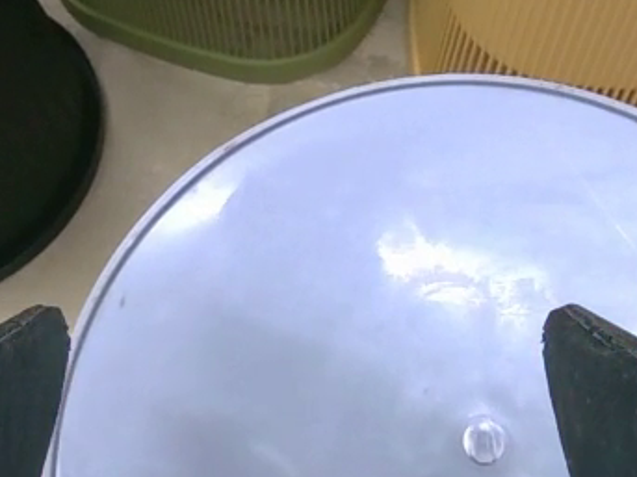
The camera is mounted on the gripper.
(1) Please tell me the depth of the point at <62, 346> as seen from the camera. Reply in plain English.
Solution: The point at <62, 346> sits about 0.146 metres away.
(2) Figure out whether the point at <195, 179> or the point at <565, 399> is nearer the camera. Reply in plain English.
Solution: The point at <565, 399> is closer.
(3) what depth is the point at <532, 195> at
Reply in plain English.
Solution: About 0.199 metres.
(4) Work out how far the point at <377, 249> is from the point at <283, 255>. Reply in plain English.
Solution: roughly 0.023 metres
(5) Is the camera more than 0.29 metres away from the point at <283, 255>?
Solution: no
